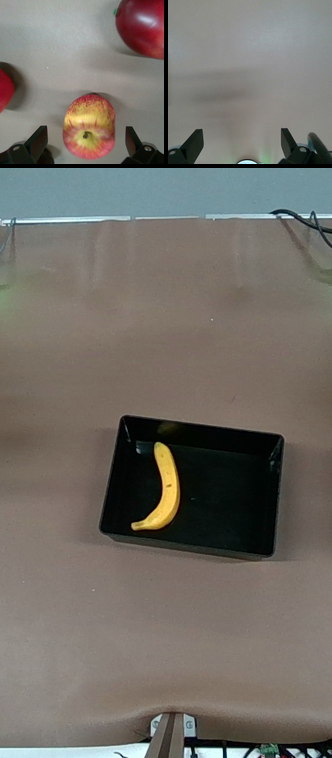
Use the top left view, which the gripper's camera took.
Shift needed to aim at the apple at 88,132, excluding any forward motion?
Right 0.4cm, up 0.9cm.
